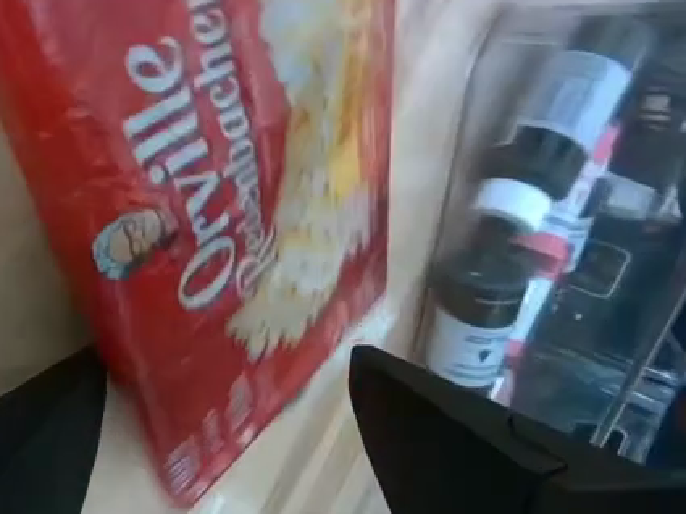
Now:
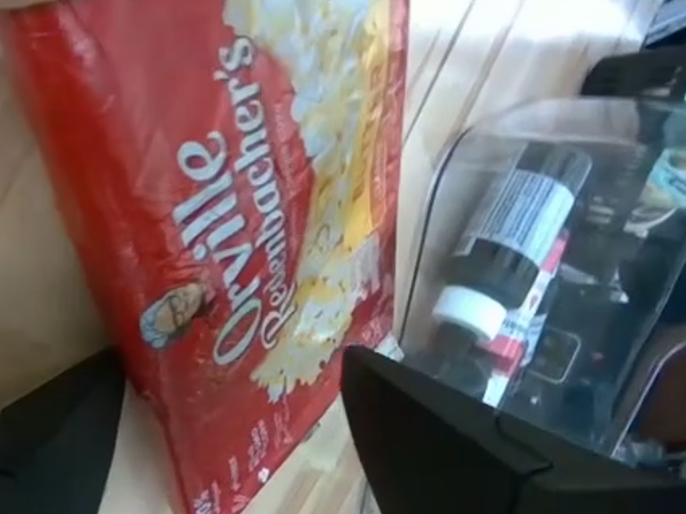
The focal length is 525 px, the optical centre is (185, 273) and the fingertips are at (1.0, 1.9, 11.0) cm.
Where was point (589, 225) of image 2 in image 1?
[642, 125]
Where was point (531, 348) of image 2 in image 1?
[577, 254]
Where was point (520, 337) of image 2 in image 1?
[565, 236]
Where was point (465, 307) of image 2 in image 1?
[506, 200]
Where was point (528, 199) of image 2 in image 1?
[578, 80]
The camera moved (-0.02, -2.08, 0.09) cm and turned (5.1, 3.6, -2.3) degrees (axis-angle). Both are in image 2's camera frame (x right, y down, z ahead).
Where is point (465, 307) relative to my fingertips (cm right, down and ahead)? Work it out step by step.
Same point in image 1: (506, 200)
Lens distortion: small
Corrected for the turn = (506, 200) rotated by (-5.1, -3.6, 2.3) degrees = (462, 261)
Parallax in y = 261 - 307 = -46 px
Pixels from centre = 261 - 273 = -12 px
Depth = (focal length * move down - pixels from centre * move ahead) / parallax = (525 * (-2.08) - (-12) * 0.09) / (-46) = (-1092 - (-1.08)) / (-46) = -1090.92 / (-46) = 23.7 cm
Right of the camera ~ 12.8 cm
Down from the camera ~ 1.6 cm
From the fingertips = (right, down, depth) - fingertips = (12.8, 1.6, 23.7) - (1.0, 1.9, 11.0) = (11.8, -0.3, 12.7) cm
Between the fingers? no
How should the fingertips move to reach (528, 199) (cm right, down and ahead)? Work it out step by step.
Same point in image 1: (578, 80)
Lens distortion: small
Corrected for the turn = (578, 80) rotated by (-5.1, -3.6, 2.3) degrees = (525, 152)
Parallax in y = 152 - 199 = -47 px
Pixels from centre = 152 - 273 = -121 px
Depth = (focal length * move down - pixels from centre * move ahead) / parallax = (525 * (-2.08) - (-121) * 0.09) / (-47) = (-1092 - (-10.89)) / (-47) = -1081.11 / (-47) = 23.0 cm
Right of the camera ~ 15.2 cm
Down from the camera ~ -3.3 cm
From the fingertips = (right, down, depth) - fingertips = (15.2, -3.3, 23.0) - (1.0, 1.9, 11.0) = (14.2, -5.2, 12.0) cm
Between the fingers? no
